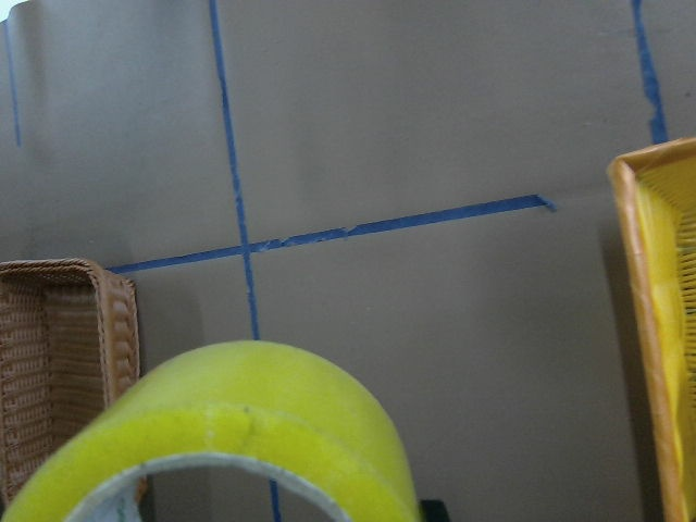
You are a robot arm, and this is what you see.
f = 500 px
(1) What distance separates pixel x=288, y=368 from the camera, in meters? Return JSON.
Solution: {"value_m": 0.13}
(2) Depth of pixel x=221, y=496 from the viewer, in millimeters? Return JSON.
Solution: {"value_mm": 576}
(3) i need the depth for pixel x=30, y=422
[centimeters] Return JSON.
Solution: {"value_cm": 70}
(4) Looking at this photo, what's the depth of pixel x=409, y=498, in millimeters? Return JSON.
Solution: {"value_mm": 114}
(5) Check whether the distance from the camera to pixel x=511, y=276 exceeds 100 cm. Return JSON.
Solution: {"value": false}
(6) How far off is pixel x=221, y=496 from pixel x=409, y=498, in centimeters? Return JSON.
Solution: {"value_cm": 53}
